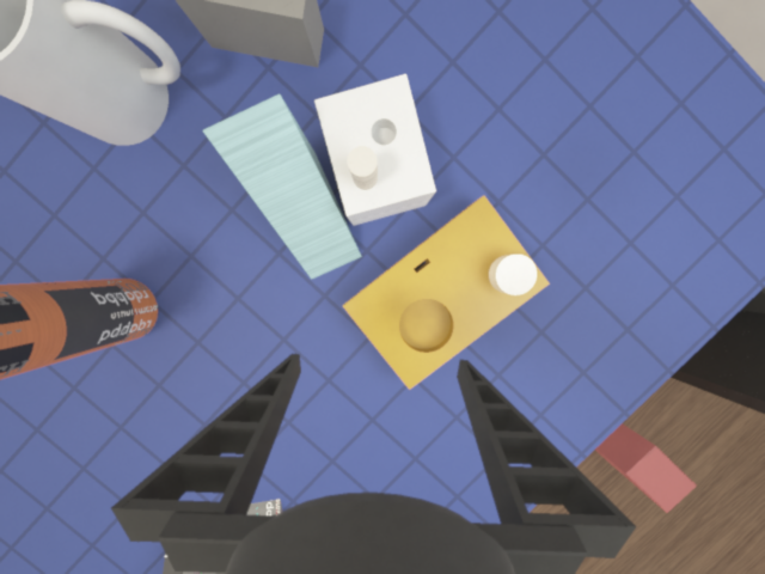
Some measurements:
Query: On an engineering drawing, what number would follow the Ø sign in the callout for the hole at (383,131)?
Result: Approx. 2 centimetres.
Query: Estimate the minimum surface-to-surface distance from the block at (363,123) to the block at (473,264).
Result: Approx. 2 centimetres.
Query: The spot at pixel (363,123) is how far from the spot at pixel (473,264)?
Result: Approx. 13 centimetres.
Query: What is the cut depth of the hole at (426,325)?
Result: Approx. 1 centimetre.
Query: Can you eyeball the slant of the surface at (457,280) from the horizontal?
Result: Approx. 0°.
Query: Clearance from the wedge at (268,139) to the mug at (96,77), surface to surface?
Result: Approx. 8 centimetres.
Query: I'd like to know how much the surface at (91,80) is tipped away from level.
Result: Approx. 90°.
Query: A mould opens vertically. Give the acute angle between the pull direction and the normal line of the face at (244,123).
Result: Approx. 41°.
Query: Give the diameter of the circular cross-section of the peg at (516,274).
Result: Approx. 3 centimetres.
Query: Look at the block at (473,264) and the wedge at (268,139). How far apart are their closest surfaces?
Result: Approx. 2 centimetres.
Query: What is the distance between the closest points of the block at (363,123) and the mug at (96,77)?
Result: Approx. 10 centimetres.
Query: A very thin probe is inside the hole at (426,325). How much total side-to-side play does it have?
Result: Approx. 4 centimetres.
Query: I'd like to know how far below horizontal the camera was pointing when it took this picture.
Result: Approx. 86°.
